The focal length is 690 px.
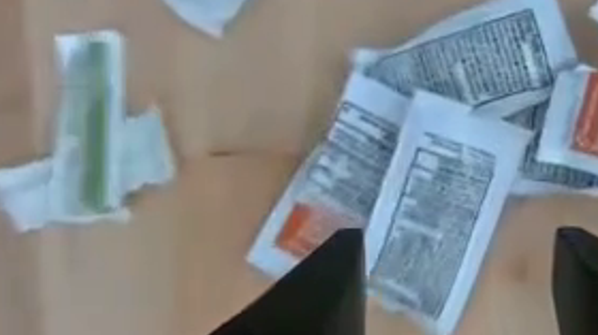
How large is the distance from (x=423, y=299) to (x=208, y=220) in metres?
0.07

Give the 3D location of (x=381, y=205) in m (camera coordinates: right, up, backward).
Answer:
(0.022, -0.010, -0.184)

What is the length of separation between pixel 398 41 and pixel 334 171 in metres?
0.04

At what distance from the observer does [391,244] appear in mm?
185

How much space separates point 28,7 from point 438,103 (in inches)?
4.94

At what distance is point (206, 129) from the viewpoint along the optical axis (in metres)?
0.20

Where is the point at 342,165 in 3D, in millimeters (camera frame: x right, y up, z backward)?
(13, 1, -189)

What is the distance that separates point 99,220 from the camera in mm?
214

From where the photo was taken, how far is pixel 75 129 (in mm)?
213

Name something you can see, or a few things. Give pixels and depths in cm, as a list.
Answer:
- wooden table (528, 276): 18.0 cm

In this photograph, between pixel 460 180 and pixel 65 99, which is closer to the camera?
pixel 460 180

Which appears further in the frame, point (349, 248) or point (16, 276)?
point (16, 276)

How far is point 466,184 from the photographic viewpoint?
17.8cm

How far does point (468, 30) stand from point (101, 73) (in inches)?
4.16

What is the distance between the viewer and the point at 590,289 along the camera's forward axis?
0.285 ft

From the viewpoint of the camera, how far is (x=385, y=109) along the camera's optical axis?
0.18 meters

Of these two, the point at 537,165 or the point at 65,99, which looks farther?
the point at 65,99

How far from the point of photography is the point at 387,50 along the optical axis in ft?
0.61
